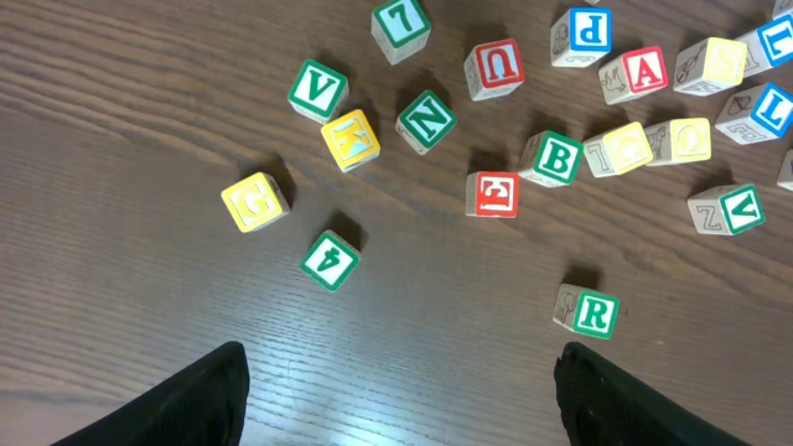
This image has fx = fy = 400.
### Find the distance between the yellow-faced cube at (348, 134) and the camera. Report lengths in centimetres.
roughly 26.3 cm

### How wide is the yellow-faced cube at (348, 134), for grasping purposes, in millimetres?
roughly 30 mm

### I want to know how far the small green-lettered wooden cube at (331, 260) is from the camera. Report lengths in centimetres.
roughly 26.4 cm

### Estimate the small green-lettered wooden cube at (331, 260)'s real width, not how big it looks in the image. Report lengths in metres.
roughly 0.030 m

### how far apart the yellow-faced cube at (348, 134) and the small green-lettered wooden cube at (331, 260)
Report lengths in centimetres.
roughly 8.3 cm

